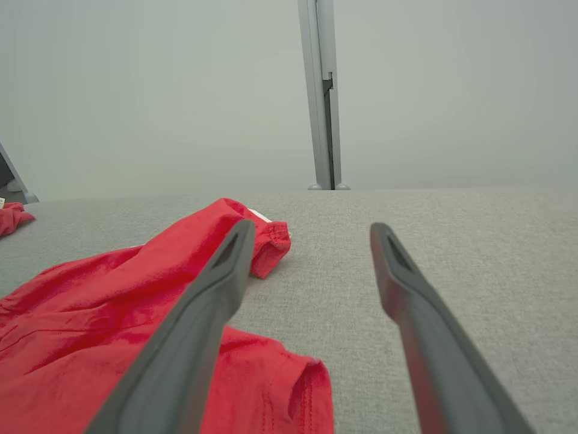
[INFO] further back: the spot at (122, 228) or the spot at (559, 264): spot at (122, 228)
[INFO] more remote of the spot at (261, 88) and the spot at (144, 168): spot at (144, 168)
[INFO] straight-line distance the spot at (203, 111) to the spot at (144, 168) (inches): 10.2
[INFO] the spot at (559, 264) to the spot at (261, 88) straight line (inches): 24.0
